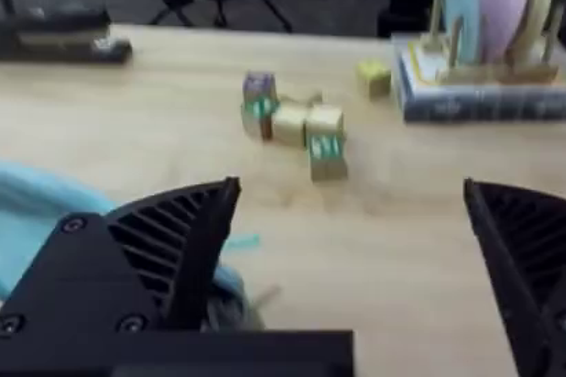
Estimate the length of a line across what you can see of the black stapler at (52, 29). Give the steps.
Real size: about 6.2 cm
Edges: (51, 61), (53, 11)
Apparent size = sqrt((53 - 51)^2 + (61 - 11)^2) = 50 px
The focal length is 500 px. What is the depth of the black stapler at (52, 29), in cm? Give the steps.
Depth = focal length * real size / apparent size = 500 * 6.2 / 50 = 62.0 cm
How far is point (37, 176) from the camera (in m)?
0.32
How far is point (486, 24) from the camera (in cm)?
48.7
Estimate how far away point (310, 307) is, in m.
0.36
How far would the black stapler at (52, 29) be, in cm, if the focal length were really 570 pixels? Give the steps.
Depth = focal length * real size / apparent size = 570 * 6.2 / 50 = 70.7 cm
